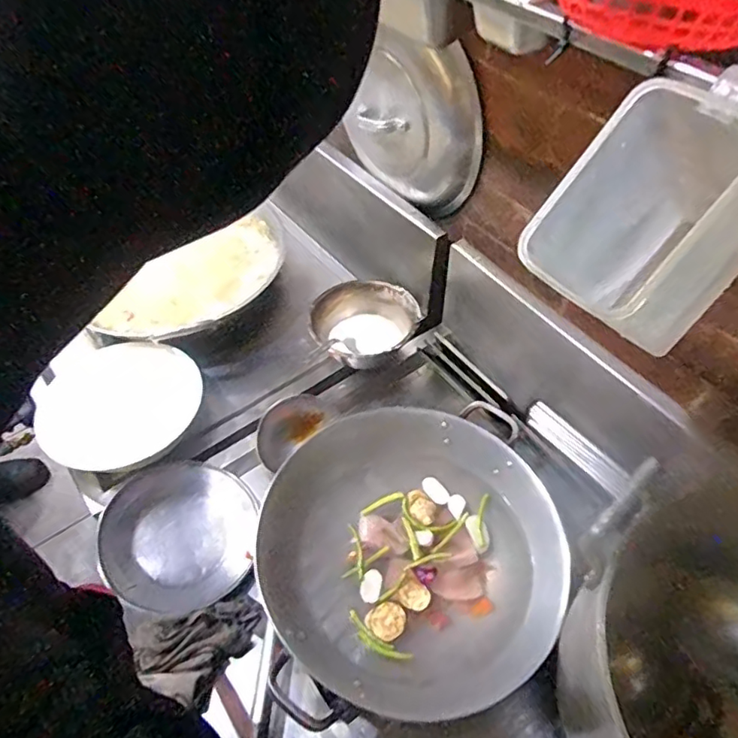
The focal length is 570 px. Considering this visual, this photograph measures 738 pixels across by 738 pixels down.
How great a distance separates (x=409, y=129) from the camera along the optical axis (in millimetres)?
849

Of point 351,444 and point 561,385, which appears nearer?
point 351,444

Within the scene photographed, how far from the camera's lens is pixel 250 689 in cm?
65.0

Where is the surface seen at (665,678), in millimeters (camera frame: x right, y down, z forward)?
(310, 324, 599)

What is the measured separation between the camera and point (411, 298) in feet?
3.159

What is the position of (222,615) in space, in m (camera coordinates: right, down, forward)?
(-0.179, 0.300, 0.695)

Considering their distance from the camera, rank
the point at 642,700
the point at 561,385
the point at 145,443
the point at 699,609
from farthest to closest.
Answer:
the point at 561,385 → the point at 145,443 → the point at 699,609 → the point at 642,700

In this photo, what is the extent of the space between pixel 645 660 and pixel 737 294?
0.405 meters

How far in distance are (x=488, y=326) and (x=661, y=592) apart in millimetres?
444

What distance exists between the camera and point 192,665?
646 mm

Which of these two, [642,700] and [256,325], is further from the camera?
[256,325]

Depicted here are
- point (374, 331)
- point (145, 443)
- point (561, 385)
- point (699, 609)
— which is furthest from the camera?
point (374, 331)

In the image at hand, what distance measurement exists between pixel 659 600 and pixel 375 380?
503 mm

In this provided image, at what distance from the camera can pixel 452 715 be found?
0.574 m

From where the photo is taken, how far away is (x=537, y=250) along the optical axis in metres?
0.367

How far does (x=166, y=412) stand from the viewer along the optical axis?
81.8 cm

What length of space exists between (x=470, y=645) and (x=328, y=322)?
54.3 centimetres

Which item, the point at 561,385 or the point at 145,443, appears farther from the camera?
the point at 561,385

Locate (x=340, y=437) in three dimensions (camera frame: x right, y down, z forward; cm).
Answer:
(-3.8, 9.1, 76.6)

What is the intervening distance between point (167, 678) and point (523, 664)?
38.6cm

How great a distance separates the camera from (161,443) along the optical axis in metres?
0.788

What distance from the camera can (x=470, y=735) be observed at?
63.8 centimetres

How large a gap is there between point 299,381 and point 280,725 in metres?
0.492
